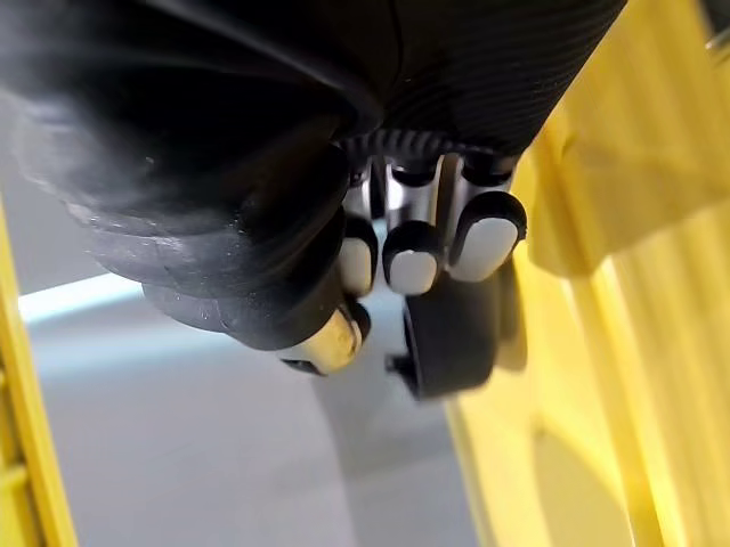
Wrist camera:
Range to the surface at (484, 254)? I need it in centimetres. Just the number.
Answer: 11.2
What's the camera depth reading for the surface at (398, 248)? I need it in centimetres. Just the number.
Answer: 11.0
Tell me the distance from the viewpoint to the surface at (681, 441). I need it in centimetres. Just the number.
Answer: 11.3
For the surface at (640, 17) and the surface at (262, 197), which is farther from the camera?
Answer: surface at (640, 17)
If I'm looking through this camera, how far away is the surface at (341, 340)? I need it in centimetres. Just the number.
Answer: 10.8
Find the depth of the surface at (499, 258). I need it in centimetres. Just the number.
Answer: 11.3
